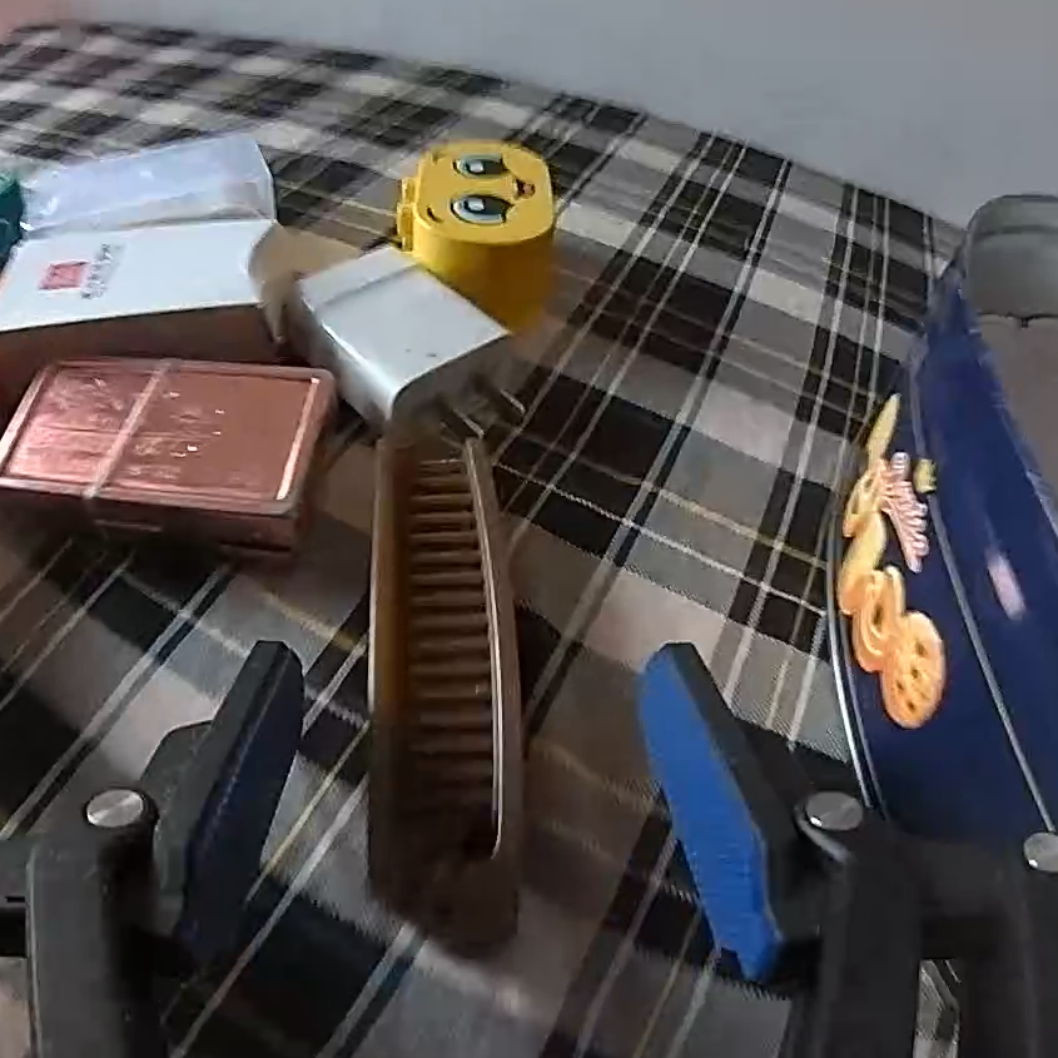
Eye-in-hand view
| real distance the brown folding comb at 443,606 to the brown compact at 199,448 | 6cm |
